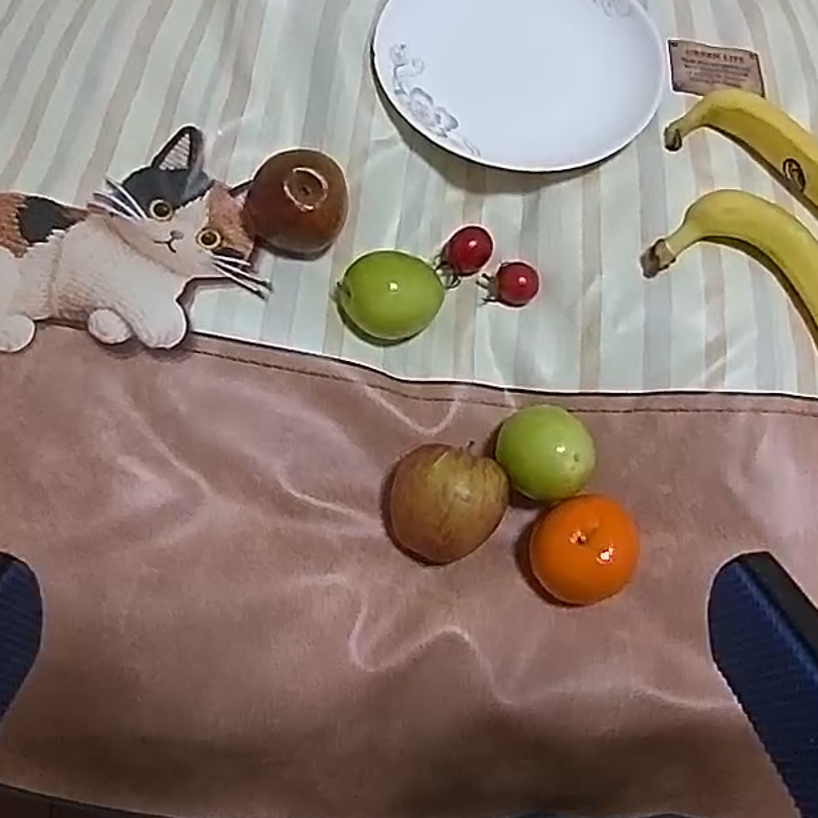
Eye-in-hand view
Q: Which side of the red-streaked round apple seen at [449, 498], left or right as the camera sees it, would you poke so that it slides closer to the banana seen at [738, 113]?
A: left
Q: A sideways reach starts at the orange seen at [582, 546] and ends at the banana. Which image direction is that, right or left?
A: right
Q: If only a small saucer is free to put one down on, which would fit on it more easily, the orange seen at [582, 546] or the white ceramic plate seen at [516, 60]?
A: the orange
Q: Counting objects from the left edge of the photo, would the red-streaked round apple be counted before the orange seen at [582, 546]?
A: yes
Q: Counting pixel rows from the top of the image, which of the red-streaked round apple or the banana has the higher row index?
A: the red-streaked round apple
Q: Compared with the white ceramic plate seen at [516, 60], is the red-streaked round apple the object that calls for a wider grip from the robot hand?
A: no
